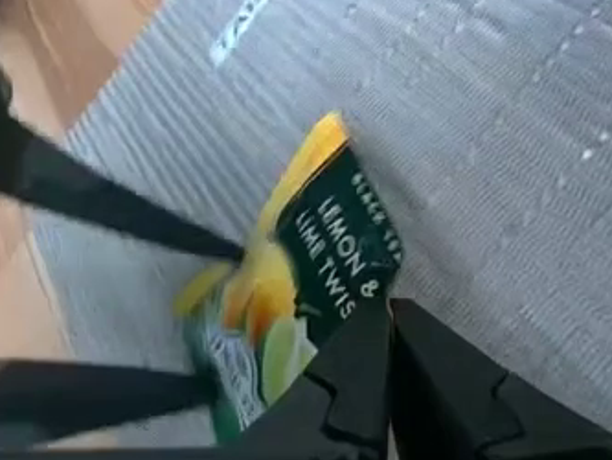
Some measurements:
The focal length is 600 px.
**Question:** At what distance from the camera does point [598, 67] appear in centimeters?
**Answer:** 11 centimeters

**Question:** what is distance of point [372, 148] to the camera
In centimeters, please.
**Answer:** 14 centimeters

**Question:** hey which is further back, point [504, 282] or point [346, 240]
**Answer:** point [346, 240]

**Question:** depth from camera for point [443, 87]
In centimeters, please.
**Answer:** 13 centimeters

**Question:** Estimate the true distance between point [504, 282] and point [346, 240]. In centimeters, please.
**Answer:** 4 centimeters

